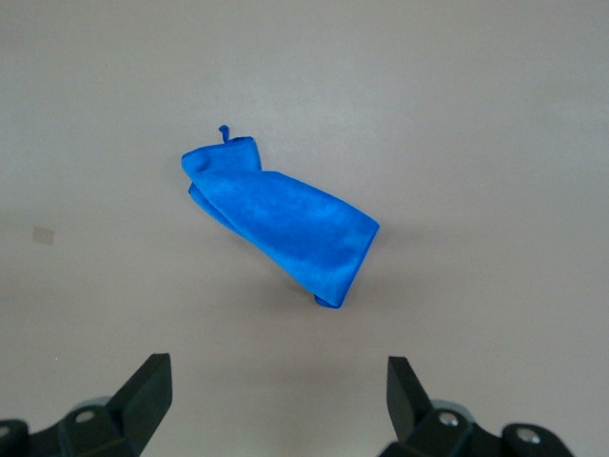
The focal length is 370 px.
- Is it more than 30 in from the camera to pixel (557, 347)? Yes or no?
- No.
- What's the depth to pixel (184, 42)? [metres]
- Close to 0.49 m.
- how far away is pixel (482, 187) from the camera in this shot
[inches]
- Approximately 21 in.
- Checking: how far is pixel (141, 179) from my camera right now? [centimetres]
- 52 cm.
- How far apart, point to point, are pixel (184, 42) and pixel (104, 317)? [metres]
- That's roughly 0.41 m.
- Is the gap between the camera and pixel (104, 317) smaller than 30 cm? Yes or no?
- No.
